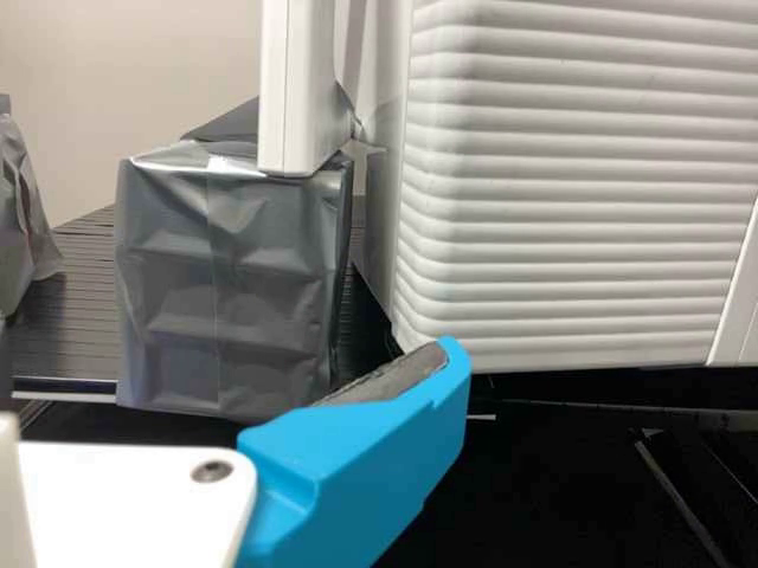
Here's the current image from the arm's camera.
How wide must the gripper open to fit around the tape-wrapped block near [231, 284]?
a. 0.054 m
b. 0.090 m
b.
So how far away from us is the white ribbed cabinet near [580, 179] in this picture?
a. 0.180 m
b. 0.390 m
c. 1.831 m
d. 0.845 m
a.
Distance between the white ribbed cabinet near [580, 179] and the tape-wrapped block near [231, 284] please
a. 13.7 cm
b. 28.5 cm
a.
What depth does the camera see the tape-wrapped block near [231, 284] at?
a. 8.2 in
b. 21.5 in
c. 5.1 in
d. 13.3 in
a.
